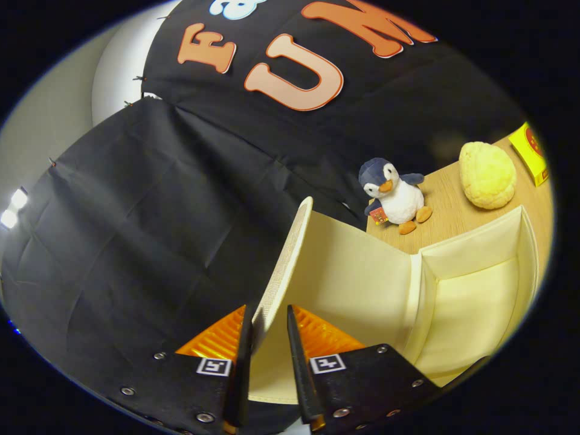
depth reading for pixel (x=247, y=182) ... 828 mm
distance the penguin toy seen at (x=395, y=194) to pixel (x=423, y=270) ... 250 mm
the penguin toy seen at (x=395, y=194) observed depth ... 433 mm
pixel (x=148, y=307) distance from lens ... 471 mm
depth to pixel (x=251, y=145) ... 832 mm
nearer to lens (pixel (x=203, y=322) / pixel (x=164, y=116)) ... pixel (x=203, y=322)
